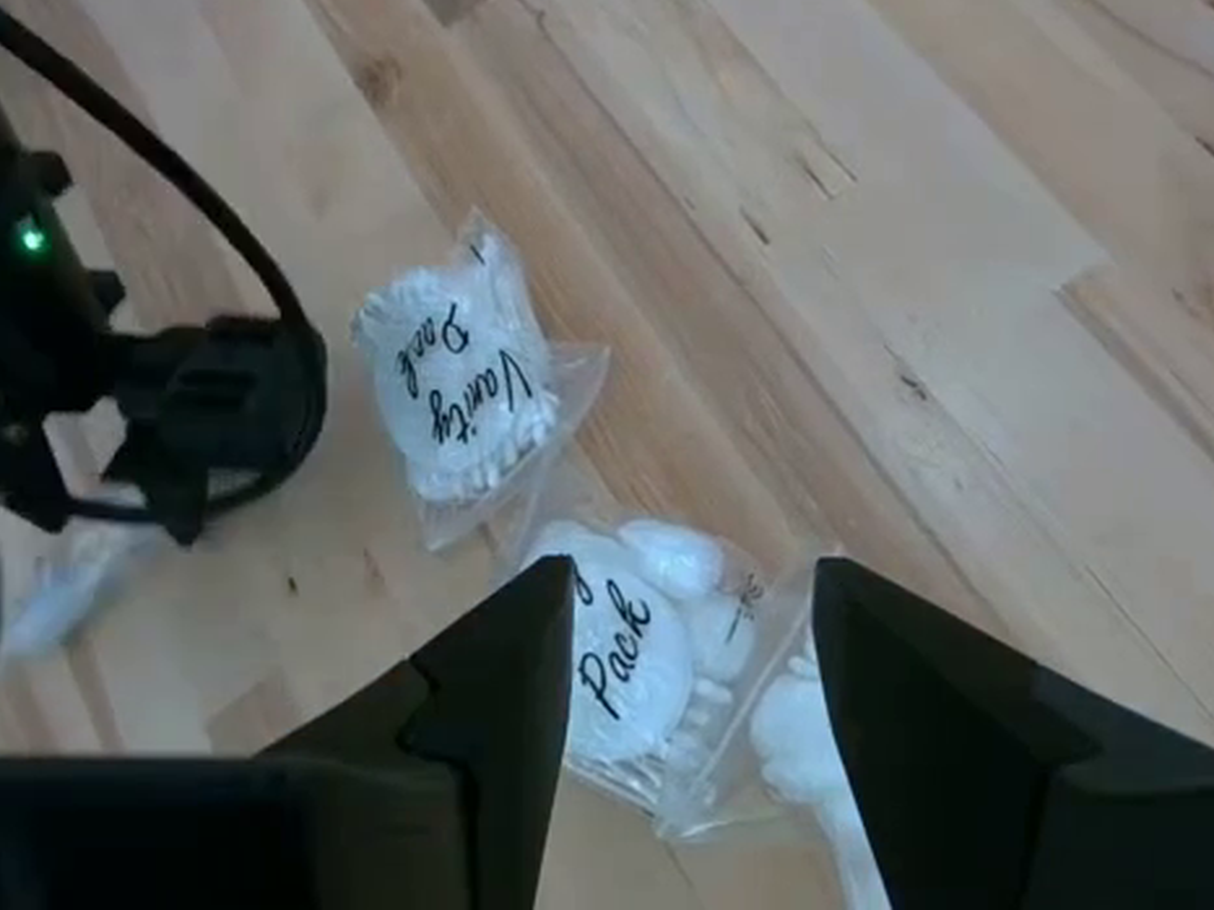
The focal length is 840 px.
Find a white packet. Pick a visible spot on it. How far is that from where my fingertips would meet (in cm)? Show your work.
Where the fingertips would meet: at (698, 589), depth: about 10.9 cm
White packet: at (490, 391), depth: about 27.9 cm
Ahead = object depth - fingertip depth = 27.9 - 10.9 = 17.0 cm
Right of the fingertips: about -5.2 cm
Down from the fingertips: about -3.7 cm
Distance = sqrt(ahead^2 + right^2 + down^2) = sqrt(17.0^2 + (-5.2)^2 + (-3.7)^2) = 18.2 cm
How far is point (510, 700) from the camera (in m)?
0.07
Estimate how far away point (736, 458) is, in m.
0.28
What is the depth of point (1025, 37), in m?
0.29
